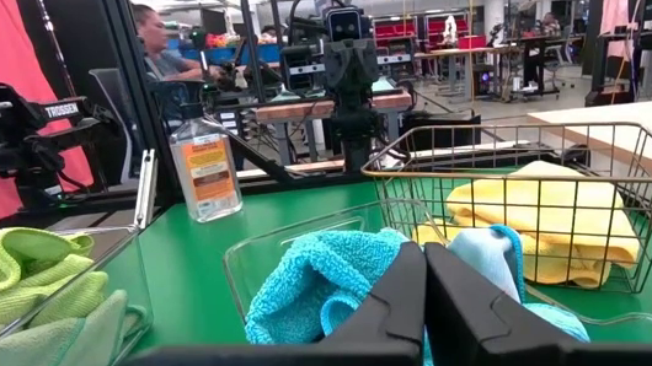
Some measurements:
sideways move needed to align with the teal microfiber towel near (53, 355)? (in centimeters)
22.4cm left
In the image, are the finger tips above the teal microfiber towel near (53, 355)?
yes
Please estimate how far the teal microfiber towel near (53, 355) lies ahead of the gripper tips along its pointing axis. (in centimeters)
10.9cm
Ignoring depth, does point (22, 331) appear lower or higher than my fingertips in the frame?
lower
